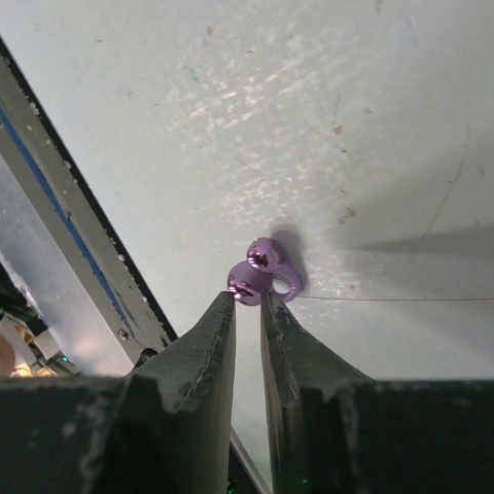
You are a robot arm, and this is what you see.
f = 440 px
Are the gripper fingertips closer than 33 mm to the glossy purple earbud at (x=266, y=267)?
yes
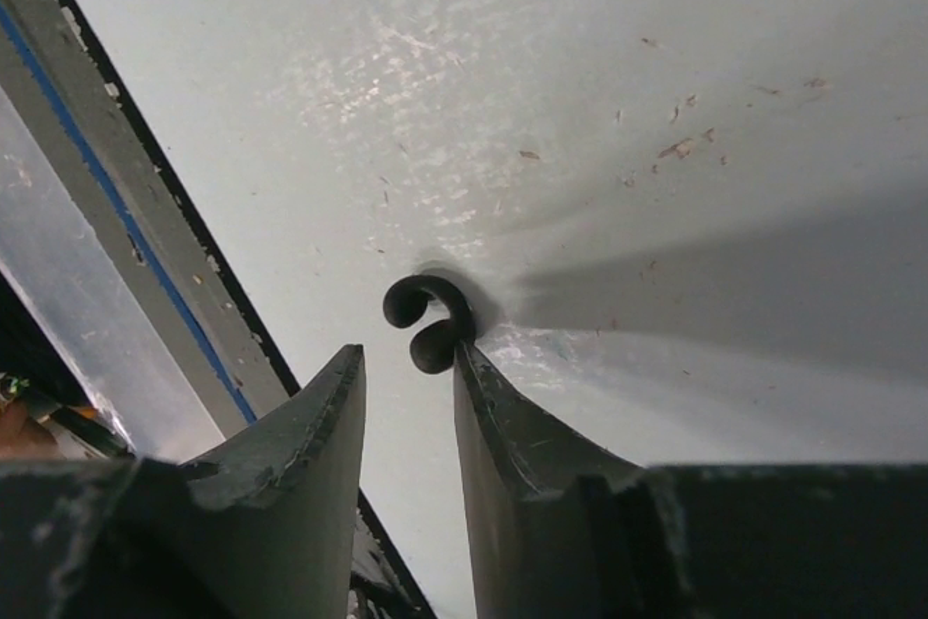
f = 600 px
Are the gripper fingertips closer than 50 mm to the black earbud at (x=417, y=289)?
yes
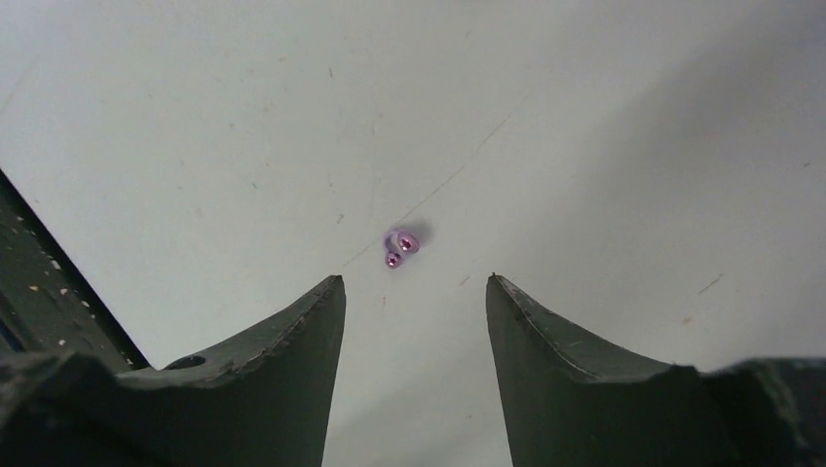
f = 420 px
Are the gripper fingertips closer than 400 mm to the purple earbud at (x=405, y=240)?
yes
